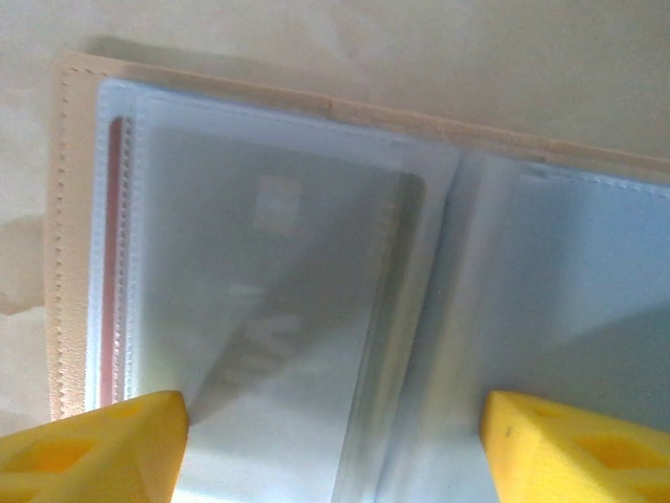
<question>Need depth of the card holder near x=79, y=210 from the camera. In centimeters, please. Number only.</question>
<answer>9.8</answer>
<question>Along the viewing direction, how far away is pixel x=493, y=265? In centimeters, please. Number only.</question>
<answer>8.1</answer>
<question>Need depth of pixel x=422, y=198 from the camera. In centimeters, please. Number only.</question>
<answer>8.1</answer>
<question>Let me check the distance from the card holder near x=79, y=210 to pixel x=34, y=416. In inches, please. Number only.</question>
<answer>2.4</answer>
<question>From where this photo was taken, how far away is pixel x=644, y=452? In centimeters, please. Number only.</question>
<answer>6.6</answer>
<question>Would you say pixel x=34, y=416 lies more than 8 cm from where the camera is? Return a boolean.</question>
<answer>True</answer>
